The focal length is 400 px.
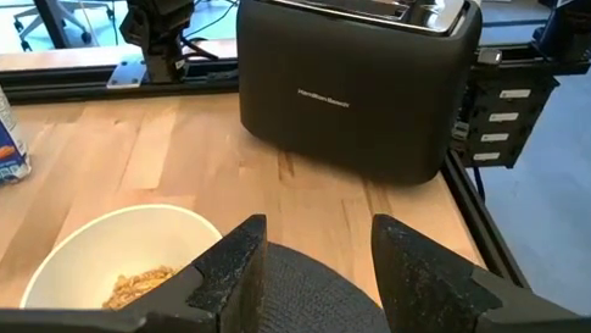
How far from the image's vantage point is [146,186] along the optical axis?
17.96 inches

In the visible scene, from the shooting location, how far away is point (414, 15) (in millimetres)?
359

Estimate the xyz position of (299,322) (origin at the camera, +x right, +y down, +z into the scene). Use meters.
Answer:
(0.003, 0.131, 0.334)

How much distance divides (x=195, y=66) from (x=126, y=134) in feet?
0.550

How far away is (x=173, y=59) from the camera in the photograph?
57.0 centimetres

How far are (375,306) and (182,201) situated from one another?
233mm

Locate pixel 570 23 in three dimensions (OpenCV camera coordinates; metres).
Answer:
(0.396, -0.206, 0.574)

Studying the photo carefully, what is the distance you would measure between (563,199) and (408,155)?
4.924 feet

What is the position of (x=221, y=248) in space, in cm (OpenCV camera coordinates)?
(-1.6, 1.7, 8.2)

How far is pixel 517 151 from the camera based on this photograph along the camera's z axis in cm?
70.1

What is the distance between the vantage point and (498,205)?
1.544 metres

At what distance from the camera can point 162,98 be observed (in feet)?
1.929

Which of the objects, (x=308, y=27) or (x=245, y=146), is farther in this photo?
(x=245, y=146)

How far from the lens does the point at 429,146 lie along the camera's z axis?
1.290ft

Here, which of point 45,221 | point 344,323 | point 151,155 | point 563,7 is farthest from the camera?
point 563,7

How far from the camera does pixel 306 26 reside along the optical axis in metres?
0.369

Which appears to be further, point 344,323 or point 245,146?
point 245,146

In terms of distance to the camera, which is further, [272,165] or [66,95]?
[66,95]

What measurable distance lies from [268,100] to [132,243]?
0.678 feet

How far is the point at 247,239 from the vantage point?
87mm

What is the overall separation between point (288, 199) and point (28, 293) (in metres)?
0.252

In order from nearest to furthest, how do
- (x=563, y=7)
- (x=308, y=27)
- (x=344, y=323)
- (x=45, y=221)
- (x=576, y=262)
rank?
1. (x=344, y=323)
2. (x=308, y=27)
3. (x=45, y=221)
4. (x=563, y=7)
5. (x=576, y=262)

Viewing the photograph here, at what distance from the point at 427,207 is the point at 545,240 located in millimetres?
1260
